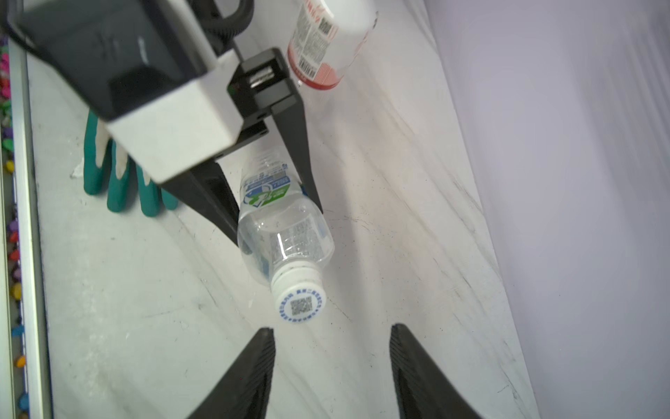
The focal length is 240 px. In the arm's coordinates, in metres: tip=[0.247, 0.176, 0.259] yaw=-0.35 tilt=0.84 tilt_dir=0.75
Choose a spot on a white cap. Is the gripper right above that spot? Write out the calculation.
White cap: at (300, 302)
Going straight down, the gripper lands at: (301, 321)
Gap right in the picture ~ -0.002 m
Gap up in the picture ~ 0.010 m
Picture right, in the arm's axes = (cos(yaw), sin(yaw)) = (cos(-0.35), sin(-0.35)) = (0.939, -0.343)
Picture up, in the arm's axes = (-sin(yaw), cos(yaw)) = (0.343, 0.939)
Move = gap right * picture right + gap up * picture up = -0.002 * (0.939, -0.343) + 0.010 * (0.343, 0.939) = (0.002, 0.010) m
New position = tip + move = (0.247, 0.176) + (0.002, 0.010) = (0.249, 0.186) m
Distance to move = sqrt(0.002**2 + 0.010**2) = 0.010 m
Lined up (within 0.02 m)? 0.010 < 0.02, so yes
